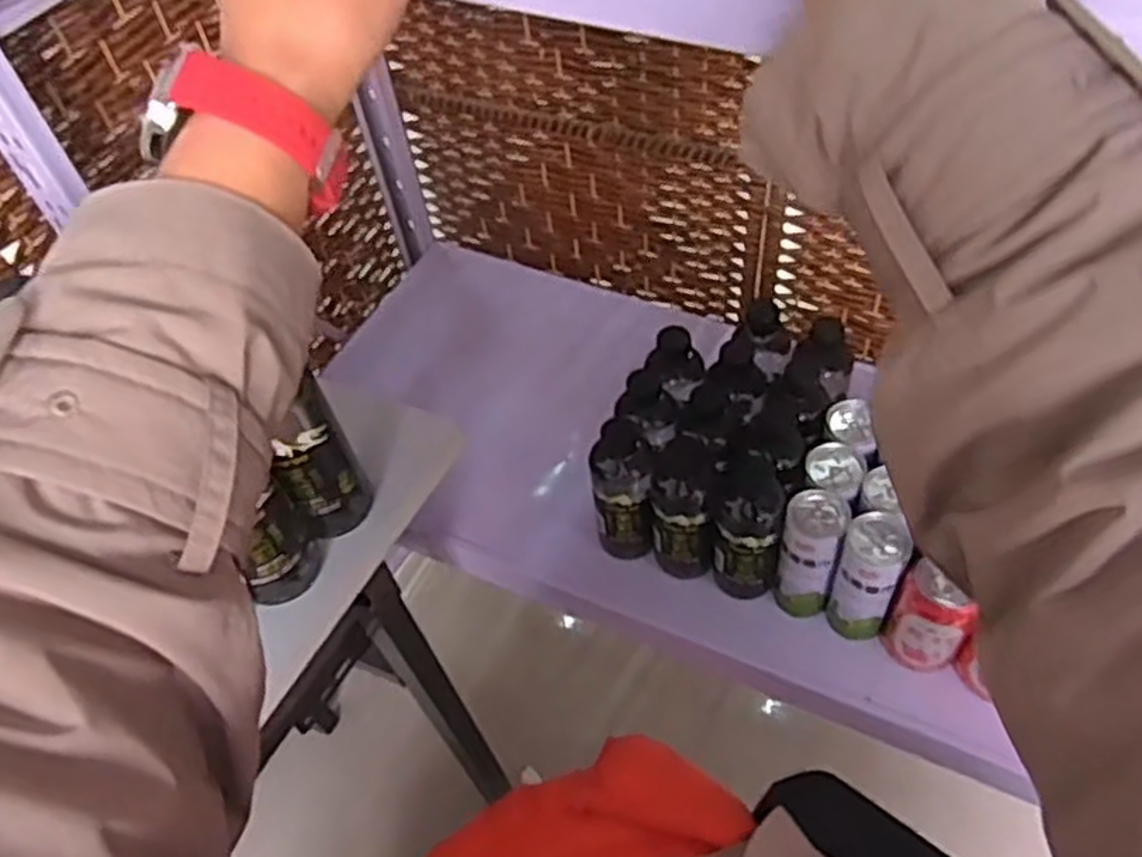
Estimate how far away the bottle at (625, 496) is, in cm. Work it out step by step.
Edge pixels: (622, 431), (622, 560)
True size ≈ 12.3 cm
Size in pixels = 560 − 431 = 129 px
Focal length ≈ 890 px
Distance = focal length × true size ÷ size in pixels = 890 × 12.3 ÷ 129 = 84.9 cm
